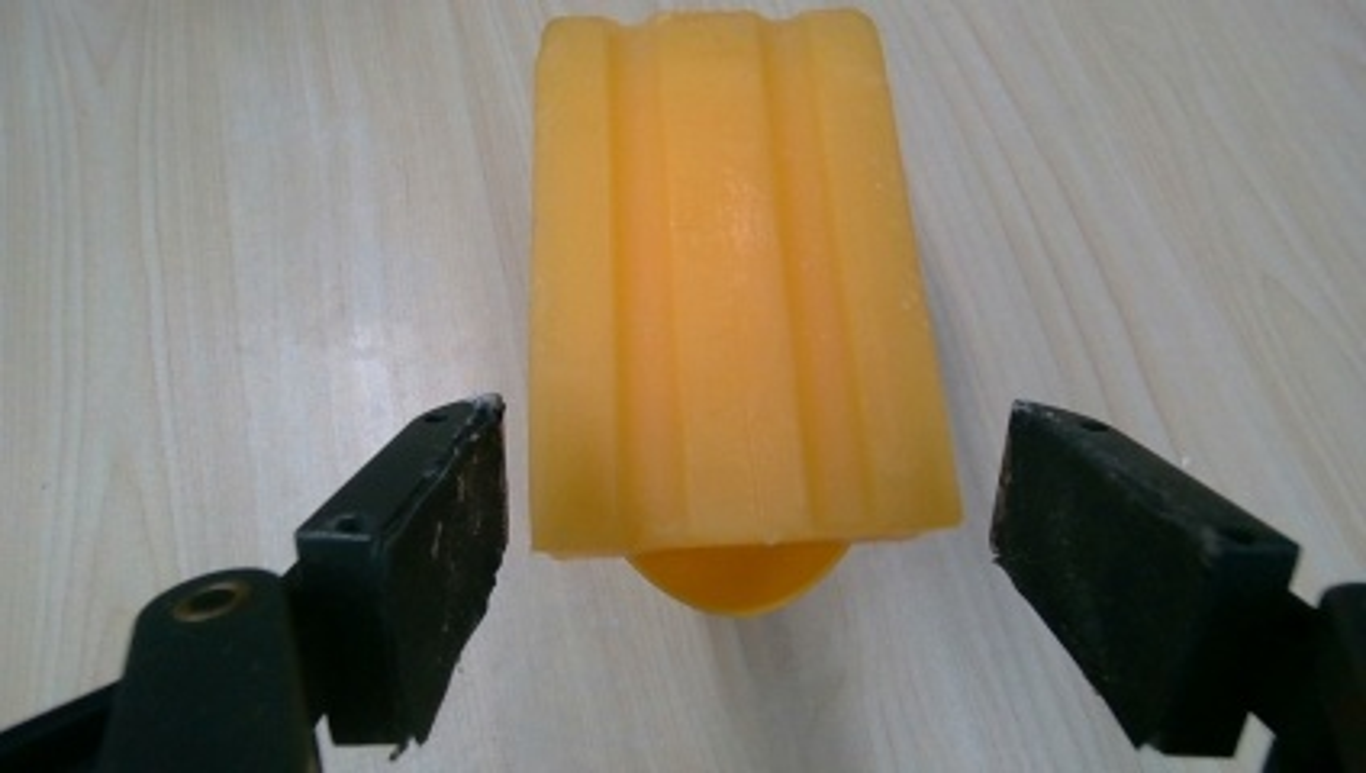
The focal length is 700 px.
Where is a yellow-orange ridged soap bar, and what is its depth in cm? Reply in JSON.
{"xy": [742, 423], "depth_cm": 12.0}
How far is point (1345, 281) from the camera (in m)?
0.220
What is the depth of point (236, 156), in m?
0.234
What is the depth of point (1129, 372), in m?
0.211
